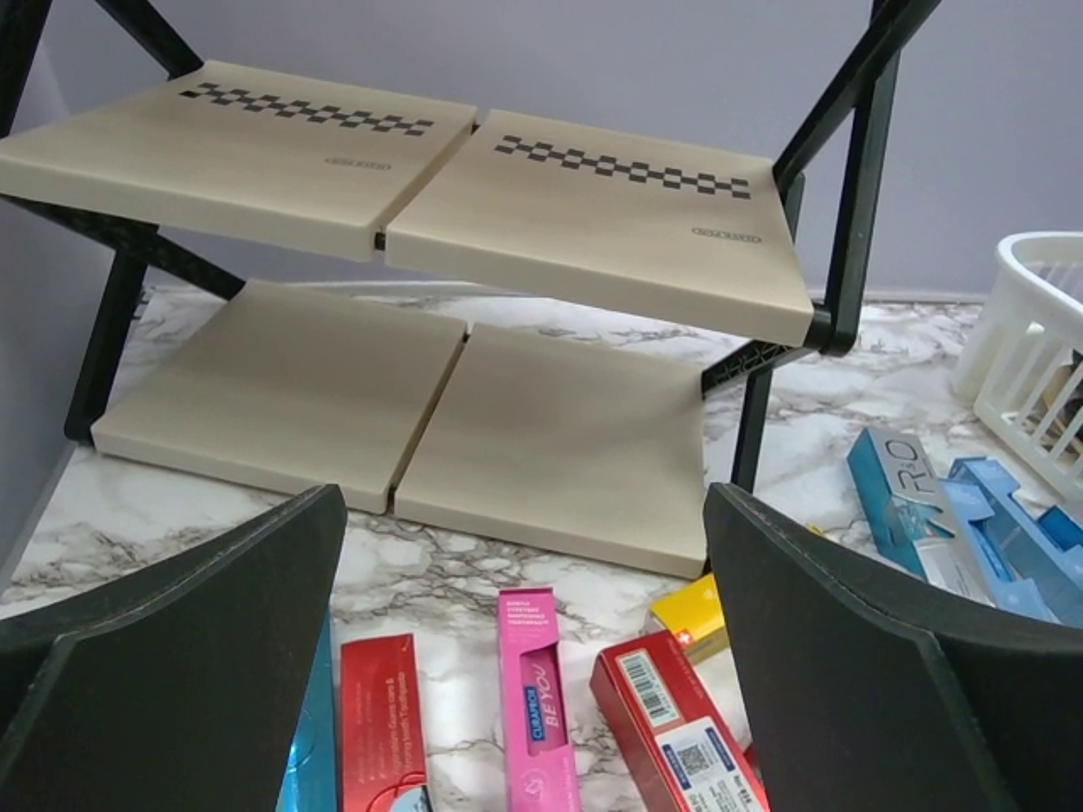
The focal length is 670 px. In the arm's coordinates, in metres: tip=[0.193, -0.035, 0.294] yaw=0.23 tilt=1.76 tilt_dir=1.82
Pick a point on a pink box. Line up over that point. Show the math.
Pink box: at (538, 753)
Spot straight below the gripper: below the picture
Gap right in the picture: about 0.032 m
Gap up in the picture: about 0.054 m
Picture right, in the arm's axes = (cos(yaw), sin(yaw)) = (cos(0.23), sin(0.23)) = (0.974, 0.228)
Picture up, in the arm's axes = (-sin(yaw), cos(yaw)) = (-0.228, 0.974)
Move = gap right * picture right + gap up * picture up = 0.032 * (0.974, 0.228) + 0.054 * (-0.228, 0.974) = (0.019, 0.060) m
New position = tip + move = (0.193, -0.035) + (0.019, 0.060) = (0.212, 0.025) m
Distance to move = sqrt(0.019^2 + 0.060^2) = 0.063 m
Lined up already (within 0.02 m)? 0.063 >= 0.02, so no
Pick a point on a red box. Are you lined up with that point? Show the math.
Red box: at (682, 753)
Spot straight below the gripper: below the picture
Gap right in the picture: about 0.108 m
Gap up in the picture: about 0.054 m
Picture right, in the arm's axes = (cos(yaw), sin(yaw)) = (cos(0.23), sin(0.23)) = (0.974, 0.228)
Picture up, in the arm's axes = (-sin(yaw), cos(yaw)) = (-0.228, 0.974)
Move = gap right * picture right + gap up * picture up = 0.108 * (0.974, 0.228) + 0.054 * (-0.228, 0.974) = (0.093, 0.077) m
New position = tip + move = (0.193, -0.035) + (0.093, 0.077) = (0.286, 0.042) m
Distance to move = sqrt(0.093^2 + 0.077^2) = 0.121 m
Lined up (within 0.02 m)? 0.121 >= 0.02, so no
